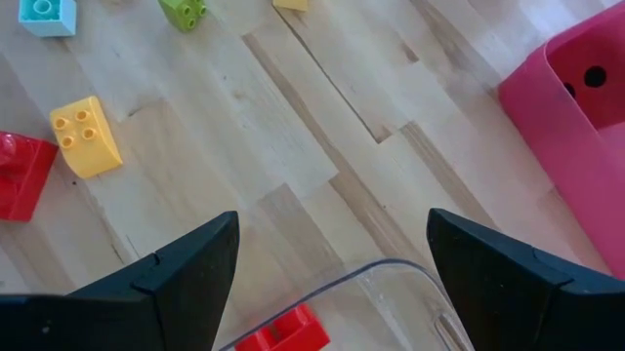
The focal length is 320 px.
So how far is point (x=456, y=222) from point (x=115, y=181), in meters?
That's roughly 0.26 m.
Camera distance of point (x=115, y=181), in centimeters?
26 cm.
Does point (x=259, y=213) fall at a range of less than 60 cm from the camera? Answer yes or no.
yes
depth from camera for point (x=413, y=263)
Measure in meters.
It's 0.27 m away.
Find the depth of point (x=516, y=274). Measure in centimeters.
Approximately 7 cm.
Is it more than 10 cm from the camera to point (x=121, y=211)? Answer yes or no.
yes
